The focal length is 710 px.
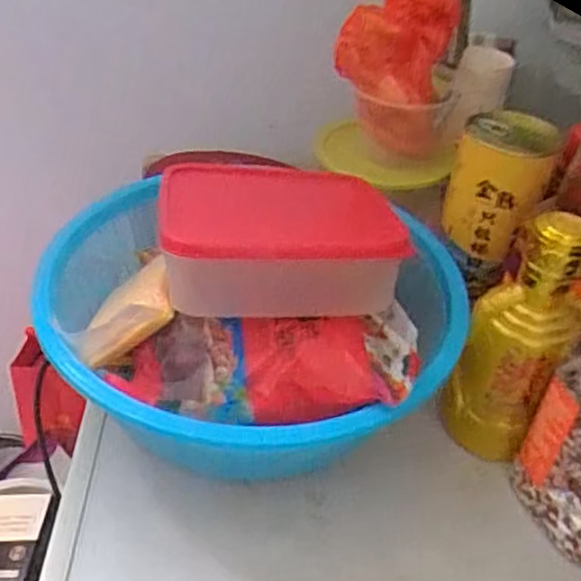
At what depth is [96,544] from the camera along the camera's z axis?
0.495m

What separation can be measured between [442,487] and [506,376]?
0.104 metres

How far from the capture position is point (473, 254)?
64.6 cm

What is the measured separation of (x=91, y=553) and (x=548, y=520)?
0.333 metres

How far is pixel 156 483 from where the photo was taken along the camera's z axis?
20.70 inches

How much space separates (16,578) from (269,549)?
0.312 m

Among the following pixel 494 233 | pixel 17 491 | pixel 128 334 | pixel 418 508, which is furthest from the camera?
pixel 17 491

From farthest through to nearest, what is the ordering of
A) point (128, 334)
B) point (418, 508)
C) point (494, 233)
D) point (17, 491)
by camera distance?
point (17, 491), point (494, 233), point (418, 508), point (128, 334)

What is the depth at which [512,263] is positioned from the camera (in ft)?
2.103

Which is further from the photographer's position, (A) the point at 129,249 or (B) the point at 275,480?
(A) the point at 129,249

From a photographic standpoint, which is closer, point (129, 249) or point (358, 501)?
point (358, 501)

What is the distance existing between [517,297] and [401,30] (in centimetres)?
28.1

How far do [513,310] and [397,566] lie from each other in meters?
0.204

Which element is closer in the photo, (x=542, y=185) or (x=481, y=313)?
(x=481, y=313)

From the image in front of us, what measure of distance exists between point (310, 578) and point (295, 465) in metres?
0.079

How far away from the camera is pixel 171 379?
1.695 ft

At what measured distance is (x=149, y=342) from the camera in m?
0.526

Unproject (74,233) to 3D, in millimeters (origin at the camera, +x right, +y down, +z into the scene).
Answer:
(-186, -49, 606)

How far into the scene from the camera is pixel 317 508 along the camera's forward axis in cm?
53.0

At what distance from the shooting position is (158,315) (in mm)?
503

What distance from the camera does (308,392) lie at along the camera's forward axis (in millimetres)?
481

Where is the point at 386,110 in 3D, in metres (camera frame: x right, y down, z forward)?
(0.088, -0.165, 0.650)

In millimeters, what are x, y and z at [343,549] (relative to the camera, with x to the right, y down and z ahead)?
(38, 187, 510)
